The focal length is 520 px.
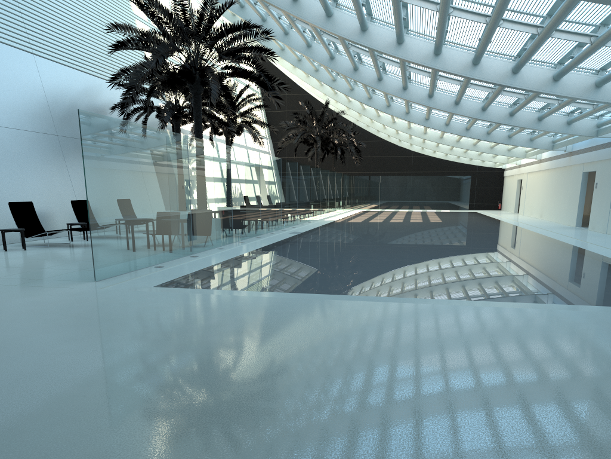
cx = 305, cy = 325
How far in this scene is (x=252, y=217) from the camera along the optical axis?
54.4 feet

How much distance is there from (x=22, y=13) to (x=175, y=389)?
18.2m

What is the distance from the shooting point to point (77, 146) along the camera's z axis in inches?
717

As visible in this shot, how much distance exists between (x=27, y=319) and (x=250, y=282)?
363 cm

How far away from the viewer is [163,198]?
1070 cm

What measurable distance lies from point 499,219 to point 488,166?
44.6 feet

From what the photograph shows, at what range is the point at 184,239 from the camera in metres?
11.8

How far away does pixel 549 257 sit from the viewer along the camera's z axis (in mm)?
12266

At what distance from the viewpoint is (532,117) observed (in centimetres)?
1800

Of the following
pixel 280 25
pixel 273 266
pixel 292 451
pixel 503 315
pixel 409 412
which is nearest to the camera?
pixel 292 451

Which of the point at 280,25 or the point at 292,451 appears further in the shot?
the point at 280,25

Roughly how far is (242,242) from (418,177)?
3001cm

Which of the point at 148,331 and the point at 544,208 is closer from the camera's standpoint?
the point at 148,331

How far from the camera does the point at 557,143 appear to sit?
22.8m

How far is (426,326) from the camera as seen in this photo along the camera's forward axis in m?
5.82

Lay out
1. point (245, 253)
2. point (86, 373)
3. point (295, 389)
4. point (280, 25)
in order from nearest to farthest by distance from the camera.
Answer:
point (295, 389) → point (86, 373) → point (245, 253) → point (280, 25)

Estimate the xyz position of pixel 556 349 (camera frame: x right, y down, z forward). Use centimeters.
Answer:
(241, 22, 500)

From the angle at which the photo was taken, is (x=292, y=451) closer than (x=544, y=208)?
Yes

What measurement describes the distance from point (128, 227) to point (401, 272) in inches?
203

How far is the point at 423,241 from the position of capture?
16278 millimetres

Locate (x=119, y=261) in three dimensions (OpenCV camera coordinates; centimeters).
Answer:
(-330, -115, 920)

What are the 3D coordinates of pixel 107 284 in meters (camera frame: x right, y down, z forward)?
(-3.16, -0.67, 8.32)

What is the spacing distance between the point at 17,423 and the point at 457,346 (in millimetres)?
3775
